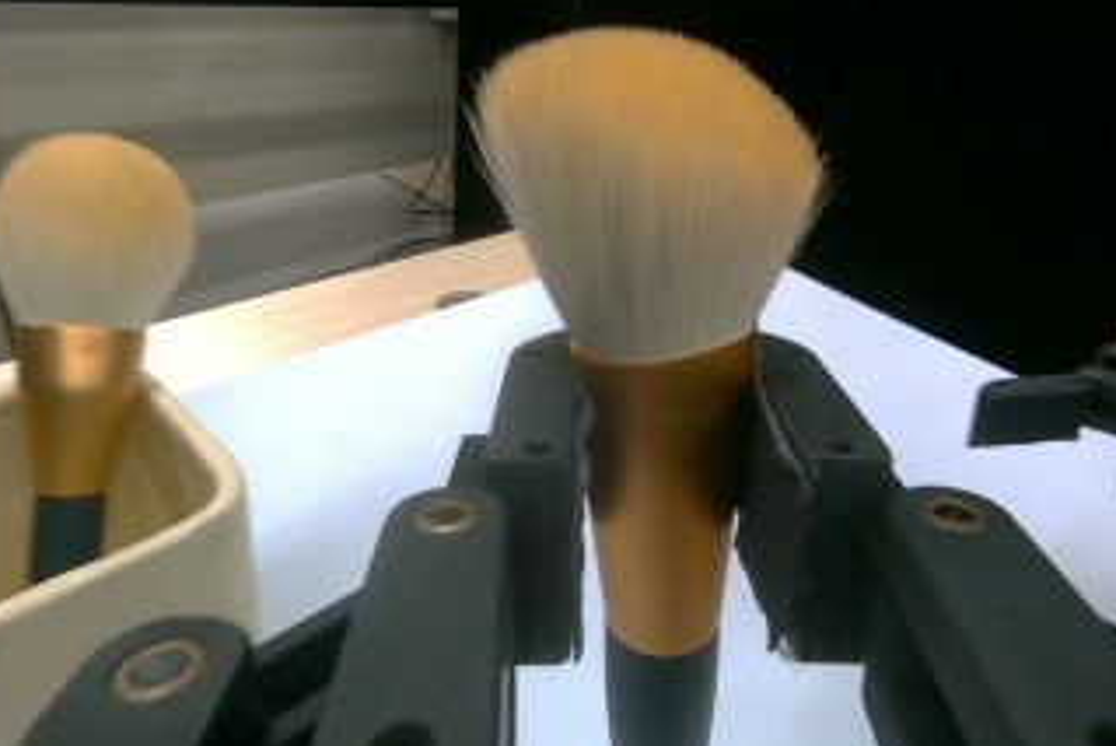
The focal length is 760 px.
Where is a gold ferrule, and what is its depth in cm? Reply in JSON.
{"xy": [75, 358], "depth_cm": 19.7}
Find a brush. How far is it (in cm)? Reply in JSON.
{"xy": [85, 225], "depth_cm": 19.0}
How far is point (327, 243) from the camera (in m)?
1.928
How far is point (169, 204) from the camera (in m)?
0.206
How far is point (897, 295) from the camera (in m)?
1.142
